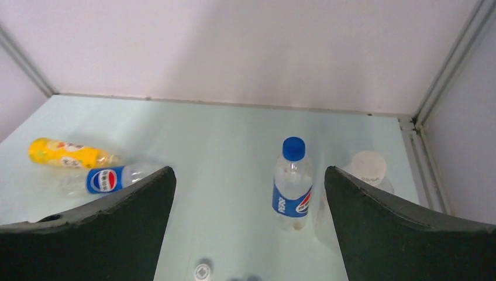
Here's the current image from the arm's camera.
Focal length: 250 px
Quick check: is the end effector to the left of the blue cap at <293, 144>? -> Yes
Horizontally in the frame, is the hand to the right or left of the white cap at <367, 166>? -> Left
